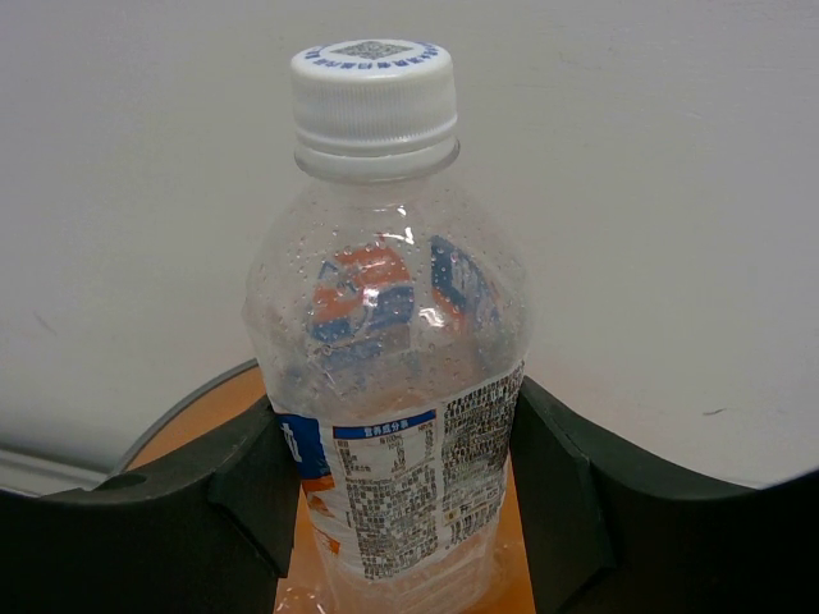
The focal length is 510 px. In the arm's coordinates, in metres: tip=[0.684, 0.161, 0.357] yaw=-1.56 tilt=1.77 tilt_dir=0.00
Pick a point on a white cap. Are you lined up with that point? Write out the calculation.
White cap: pixel (374, 101)
Going straight down, the gripper lands at: (409, 386)
Error right in the image ≈ 0.002 m
Error up in the image ≈ -0.013 m (measured parallel to the ground, though from here the point appears above the landing spot)
Image right, in the arm's axes = (cos(yaw), sin(yaw)) = (cos(-1.56), sin(-1.56)) = (0.011, -1.000)
Image up, in the arm's axes = (-sin(yaw), cos(yaw)) = (1.000, 0.011)
Move = error right × image right + error up × image up = 0.002 × (0.011, -1.000) + (-0.013) × (1.000, 0.011) = (-0.013, -0.002) m
Target = tip + move = (0.684, 0.161) + (-0.013, -0.002) = (0.671, 0.159) m
Distance to move = √((-0.013)² + (-0.002)²) = 0.013 m
Lined up (within 0.02 m)? 0.013 < 0.02, so yes
